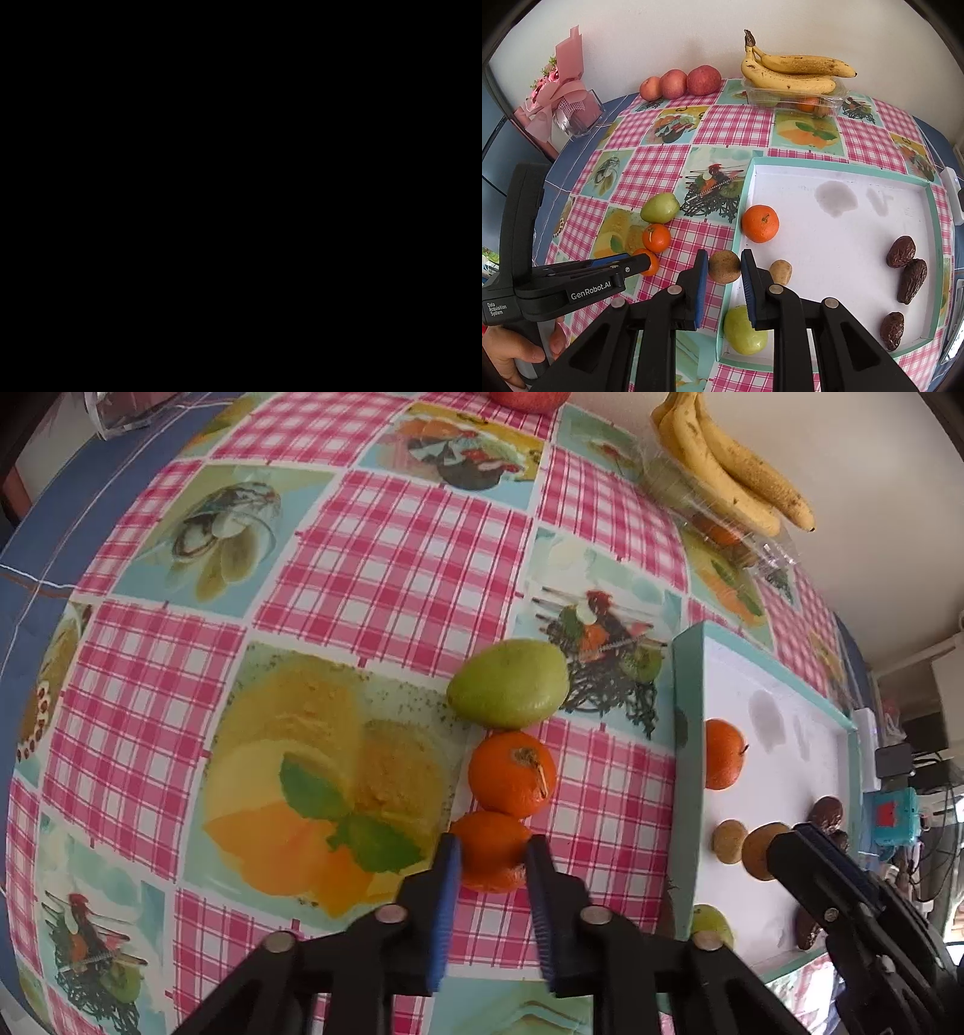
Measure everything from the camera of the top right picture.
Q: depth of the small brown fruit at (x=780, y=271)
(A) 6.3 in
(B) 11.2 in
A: A
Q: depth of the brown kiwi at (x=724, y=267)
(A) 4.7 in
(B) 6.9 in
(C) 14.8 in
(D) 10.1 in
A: A
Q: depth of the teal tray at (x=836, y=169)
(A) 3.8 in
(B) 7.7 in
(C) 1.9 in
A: B
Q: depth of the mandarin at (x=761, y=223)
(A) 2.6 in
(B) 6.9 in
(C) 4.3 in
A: B
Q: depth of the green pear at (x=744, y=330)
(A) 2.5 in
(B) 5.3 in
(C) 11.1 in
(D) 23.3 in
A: B
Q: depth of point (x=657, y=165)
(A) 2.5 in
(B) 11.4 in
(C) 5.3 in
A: B
